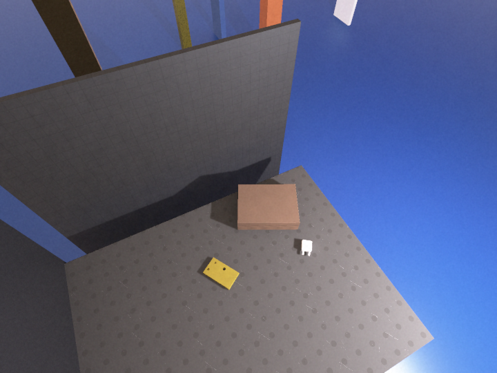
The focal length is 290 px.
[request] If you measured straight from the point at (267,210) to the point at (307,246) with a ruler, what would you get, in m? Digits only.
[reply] 0.195
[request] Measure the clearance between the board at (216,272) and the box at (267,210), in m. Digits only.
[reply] 0.140
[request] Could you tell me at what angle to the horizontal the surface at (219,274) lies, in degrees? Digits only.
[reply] 0
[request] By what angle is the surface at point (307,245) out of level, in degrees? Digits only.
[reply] 2
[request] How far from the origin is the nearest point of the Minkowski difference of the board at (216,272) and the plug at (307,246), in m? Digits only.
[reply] 0.235
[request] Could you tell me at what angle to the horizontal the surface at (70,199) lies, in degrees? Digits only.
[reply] 90
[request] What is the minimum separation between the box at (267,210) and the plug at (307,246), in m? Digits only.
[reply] 0.051
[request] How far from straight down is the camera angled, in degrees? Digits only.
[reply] 34
